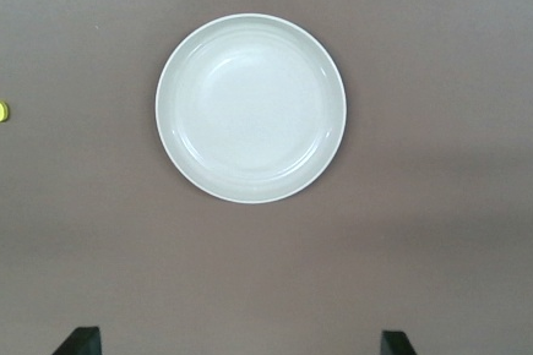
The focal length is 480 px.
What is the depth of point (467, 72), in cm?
50.6
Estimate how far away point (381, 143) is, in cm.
52.4
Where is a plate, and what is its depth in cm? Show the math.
Location: (250, 92)
Endpoints: (156, 108), (346, 108)
Apparent size = 346 - 156 = 190 px
Actual size ≈ 19.7 cm
Depth = focal length · actual size / apparent size = 480 · 19.7 / 190 = 49.8 cm
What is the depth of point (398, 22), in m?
0.494
